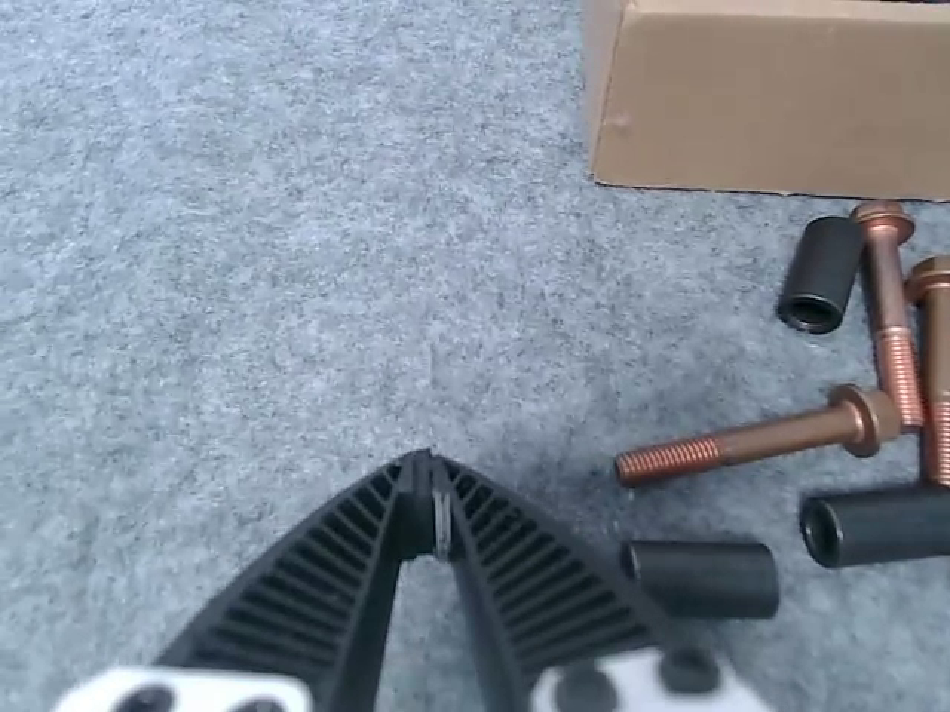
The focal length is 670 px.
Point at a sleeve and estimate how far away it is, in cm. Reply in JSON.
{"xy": [701, 580], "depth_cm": 15.6}
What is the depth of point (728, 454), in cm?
17.9
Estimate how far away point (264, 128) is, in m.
0.255
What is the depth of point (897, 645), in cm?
16.4
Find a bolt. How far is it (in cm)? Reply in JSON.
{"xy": [757, 439], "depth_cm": 18.0}
